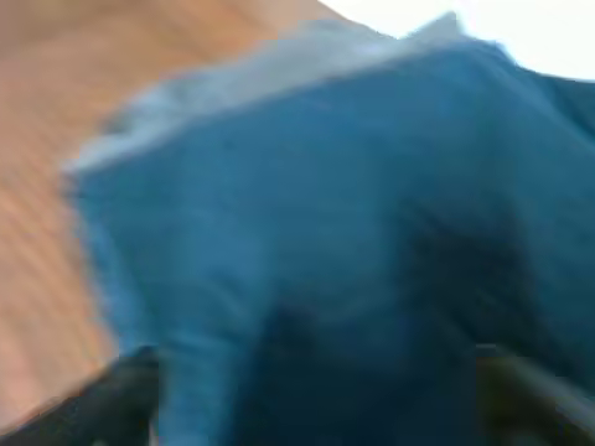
In this picture, how far from the camera is the navy garment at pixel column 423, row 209?
Answer:
20.5 cm
Relative to my fingertips, how far to the side is the navy garment?
Answer:
Right: 5.3 cm
